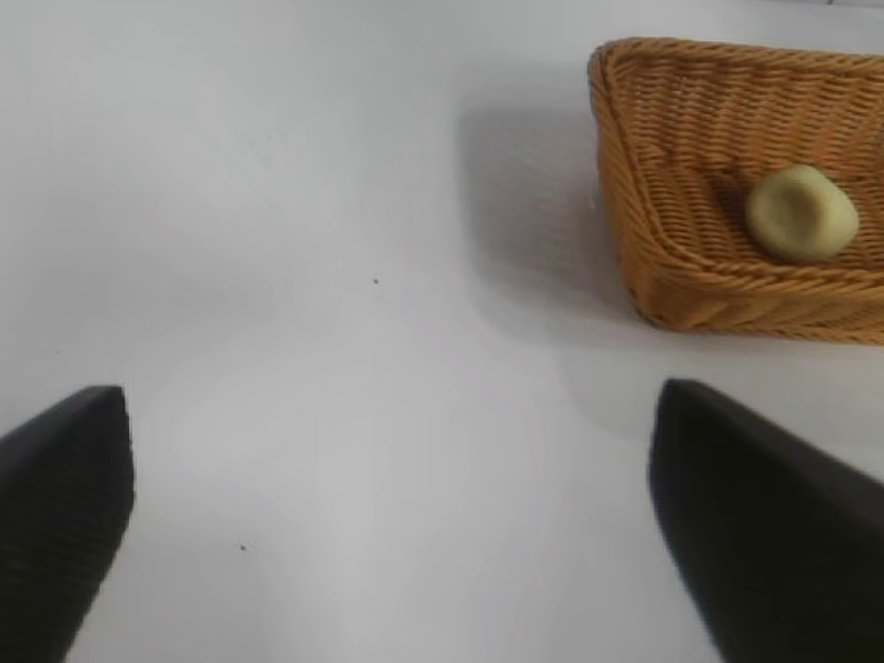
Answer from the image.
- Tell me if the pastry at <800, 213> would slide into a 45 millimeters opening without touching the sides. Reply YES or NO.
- NO.
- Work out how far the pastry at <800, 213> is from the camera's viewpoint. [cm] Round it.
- It's about 47 centimeters away.
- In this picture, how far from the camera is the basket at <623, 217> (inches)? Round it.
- Looks like 17 inches.
